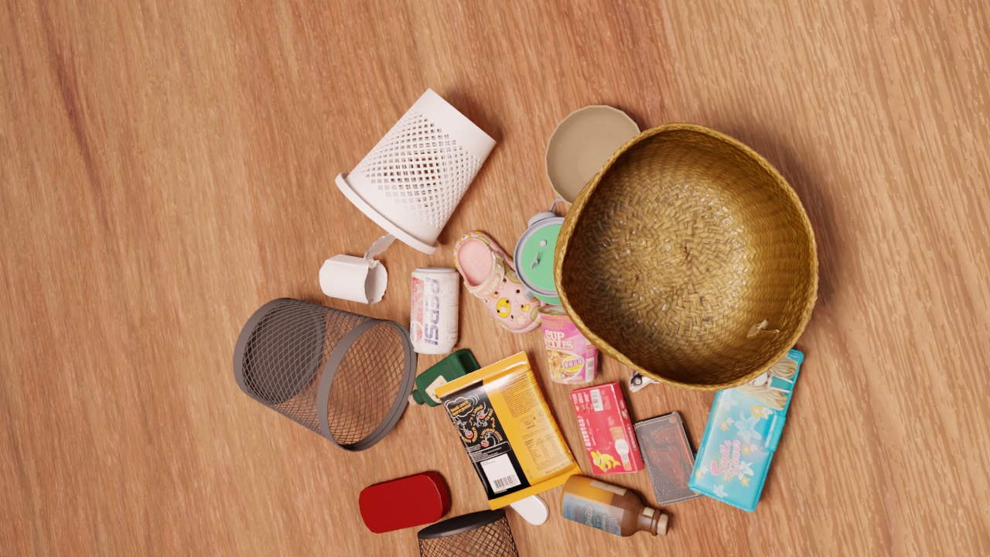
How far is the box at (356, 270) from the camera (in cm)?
122.0
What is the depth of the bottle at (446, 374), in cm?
118.0
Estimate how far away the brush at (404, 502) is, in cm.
123.4
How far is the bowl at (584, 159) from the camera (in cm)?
104.8
